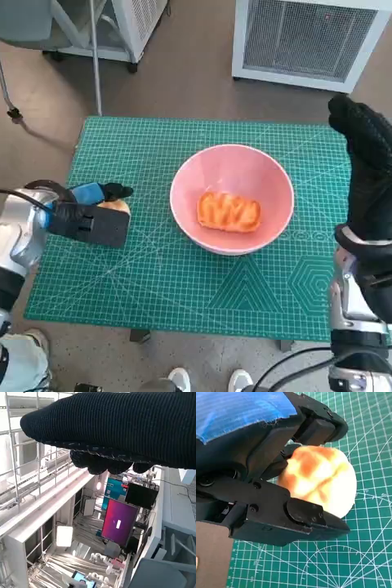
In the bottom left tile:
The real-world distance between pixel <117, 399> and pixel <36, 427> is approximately 38 millimeters.
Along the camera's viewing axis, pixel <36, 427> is 75 millimeters out.
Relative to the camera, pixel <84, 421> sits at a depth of 66 millimeters.
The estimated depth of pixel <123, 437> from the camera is 63 millimeters.
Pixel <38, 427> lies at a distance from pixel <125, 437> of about 41 millimeters.
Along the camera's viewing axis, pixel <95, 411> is 63 millimeters out.
